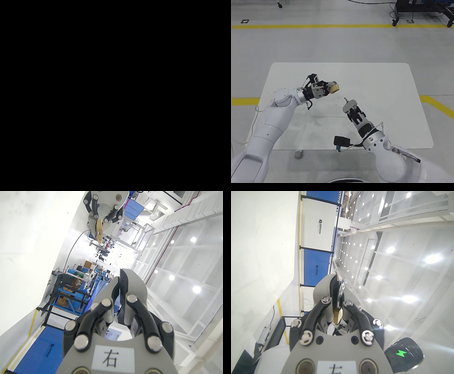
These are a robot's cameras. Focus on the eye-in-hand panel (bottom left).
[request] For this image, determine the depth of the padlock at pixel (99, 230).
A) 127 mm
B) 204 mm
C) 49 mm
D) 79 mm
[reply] B) 204 mm
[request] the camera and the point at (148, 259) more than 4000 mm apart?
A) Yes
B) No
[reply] A) Yes
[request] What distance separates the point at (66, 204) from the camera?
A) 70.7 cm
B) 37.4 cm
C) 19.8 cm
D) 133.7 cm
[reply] B) 37.4 cm
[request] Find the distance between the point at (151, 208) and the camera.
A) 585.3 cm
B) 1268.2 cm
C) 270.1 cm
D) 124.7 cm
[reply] A) 585.3 cm
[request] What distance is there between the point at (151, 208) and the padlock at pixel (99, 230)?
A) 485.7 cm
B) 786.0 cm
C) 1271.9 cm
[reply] B) 786.0 cm
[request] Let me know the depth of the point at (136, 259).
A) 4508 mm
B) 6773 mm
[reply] B) 6773 mm
